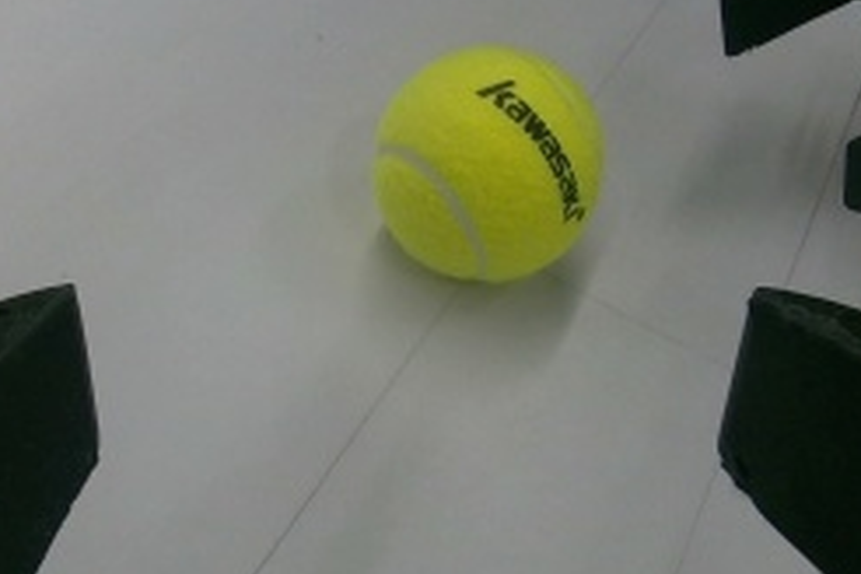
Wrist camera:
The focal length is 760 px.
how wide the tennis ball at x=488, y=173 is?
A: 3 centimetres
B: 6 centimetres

B

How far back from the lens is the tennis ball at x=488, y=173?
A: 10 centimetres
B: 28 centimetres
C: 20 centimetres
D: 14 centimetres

C

